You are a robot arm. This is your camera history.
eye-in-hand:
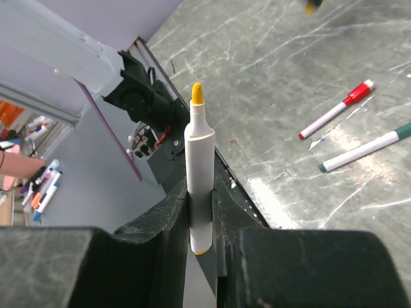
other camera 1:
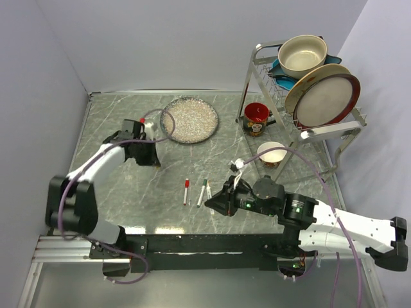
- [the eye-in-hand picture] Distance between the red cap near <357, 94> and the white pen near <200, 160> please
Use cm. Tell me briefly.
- Around 30.0 cm.
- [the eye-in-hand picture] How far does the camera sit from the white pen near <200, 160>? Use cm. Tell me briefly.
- Maybe 10.7 cm.
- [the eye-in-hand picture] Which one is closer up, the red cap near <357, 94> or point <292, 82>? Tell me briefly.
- The red cap near <357, 94>, it seems.
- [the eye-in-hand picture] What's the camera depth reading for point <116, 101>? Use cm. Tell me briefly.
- Somewhere near 40.4 cm.
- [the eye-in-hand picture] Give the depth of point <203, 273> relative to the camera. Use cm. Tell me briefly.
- Roughly 37.2 cm.
